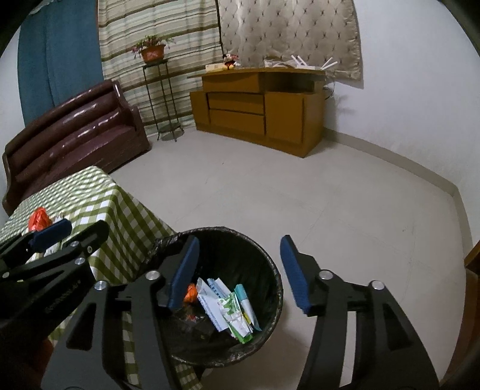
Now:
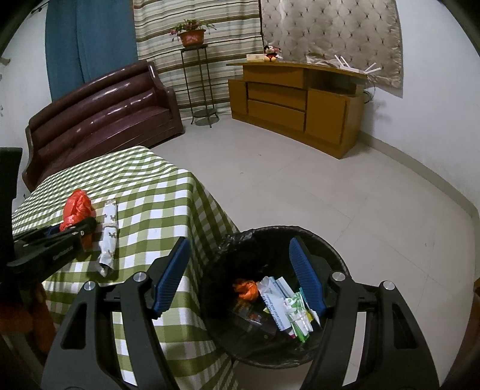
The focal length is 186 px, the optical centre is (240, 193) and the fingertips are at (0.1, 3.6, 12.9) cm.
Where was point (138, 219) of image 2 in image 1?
[73, 227]
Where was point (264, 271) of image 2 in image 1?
[202, 273]
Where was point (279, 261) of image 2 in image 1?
[218, 262]
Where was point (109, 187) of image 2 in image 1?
[62, 205]
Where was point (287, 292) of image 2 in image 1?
[224, 292]
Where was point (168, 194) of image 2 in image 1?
[96, 205]
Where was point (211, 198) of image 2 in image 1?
[140, 207]
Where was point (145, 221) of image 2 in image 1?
[76, 227]
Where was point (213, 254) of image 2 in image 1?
[147, 258]
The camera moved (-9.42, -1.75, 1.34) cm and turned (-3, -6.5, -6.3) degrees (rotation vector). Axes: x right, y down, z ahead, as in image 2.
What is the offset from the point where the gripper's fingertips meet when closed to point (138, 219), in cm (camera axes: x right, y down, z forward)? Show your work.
Match in image 1: (73, 227)
Lens distortion: too large to triangulate
Depth by eye ≈ 18.6 cm
Right of the camera ≈ -11.6 cm
Down from the camera ≈ 3.0 cm
Offset = (right, down, depth) − fingertips = (-11.6, 3.0, 18.6) − (0.1, 3.6, 12.9) = (-11.7, -0.6, 5.7) cm
Between the fingers? no
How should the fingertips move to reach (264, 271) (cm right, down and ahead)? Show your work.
Match in image 1: (202, 273)
Lens distortion: too large to triangulate
Depth by eye ≈ 31.7 cm
Right of the camera ≈ 4.4 cm
Down from the camera ≈ 14.4 cm
Offset = (right, down, depth) − fingertips = (4.4, 14.4, 31.7) − (0.1, 3.6, 12.9) = (4.3, 10.8, 18.8) cm
Between the fingers? no
